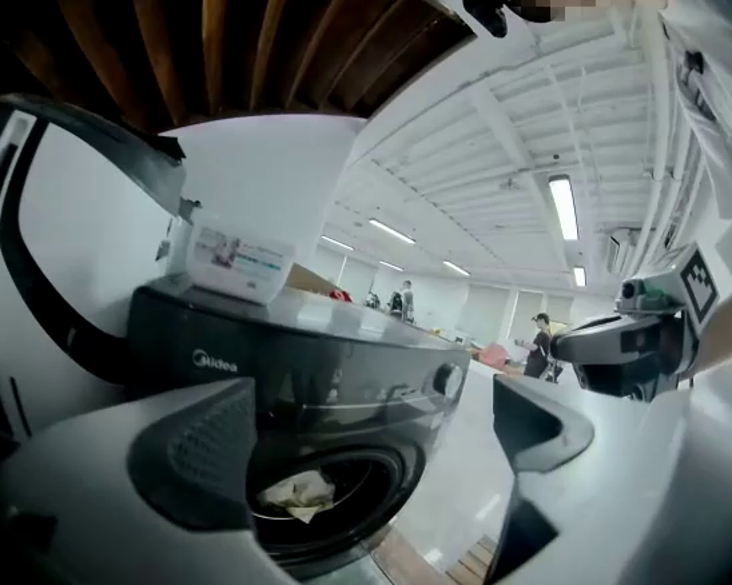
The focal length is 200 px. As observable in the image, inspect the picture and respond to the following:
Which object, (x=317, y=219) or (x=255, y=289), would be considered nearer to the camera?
(x=255, y=289)

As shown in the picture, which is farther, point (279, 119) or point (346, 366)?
point (279, 119)

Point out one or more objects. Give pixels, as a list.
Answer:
- drum (374, 465)
- pale crumpled cloth (298, 493)

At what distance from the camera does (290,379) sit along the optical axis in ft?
0.668

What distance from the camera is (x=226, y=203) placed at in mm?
1174

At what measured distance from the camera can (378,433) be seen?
0.911 ft

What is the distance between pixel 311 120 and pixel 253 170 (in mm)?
669

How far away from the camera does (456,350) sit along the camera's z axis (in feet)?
1.184

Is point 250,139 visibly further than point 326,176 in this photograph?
No

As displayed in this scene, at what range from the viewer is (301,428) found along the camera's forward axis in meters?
0.213

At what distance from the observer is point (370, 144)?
1.706 meters

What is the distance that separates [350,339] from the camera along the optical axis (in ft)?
0.785

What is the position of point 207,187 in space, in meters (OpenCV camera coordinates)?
(-1.090, -0.700, 1.076)

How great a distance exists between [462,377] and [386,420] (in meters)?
0.199

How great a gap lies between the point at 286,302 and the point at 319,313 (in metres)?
0.062

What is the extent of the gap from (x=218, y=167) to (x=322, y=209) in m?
0.859

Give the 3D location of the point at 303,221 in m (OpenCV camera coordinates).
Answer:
(-0.504, -0.572, 1.528)

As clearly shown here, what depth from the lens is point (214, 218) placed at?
0.713 feet
